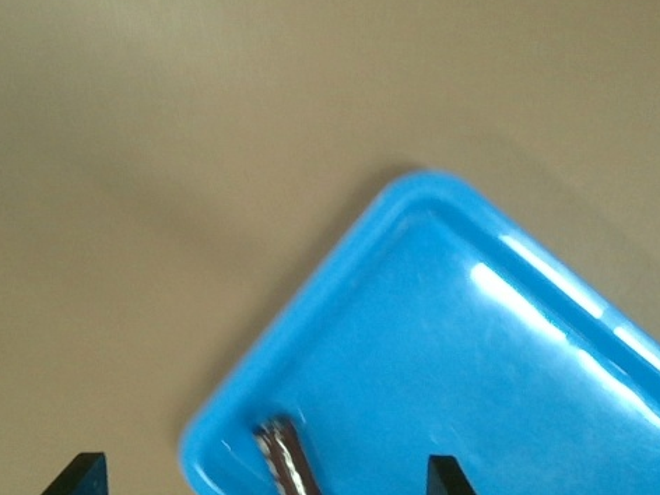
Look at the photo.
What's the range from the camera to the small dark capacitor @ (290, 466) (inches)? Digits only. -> 13.7
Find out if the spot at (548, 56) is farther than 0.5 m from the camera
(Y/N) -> N
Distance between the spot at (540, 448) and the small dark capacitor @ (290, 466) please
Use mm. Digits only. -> 169
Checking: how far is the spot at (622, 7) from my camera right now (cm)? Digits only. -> 34.0
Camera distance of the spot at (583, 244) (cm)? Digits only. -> 35.4
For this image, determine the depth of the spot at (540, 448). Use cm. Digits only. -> 36.4
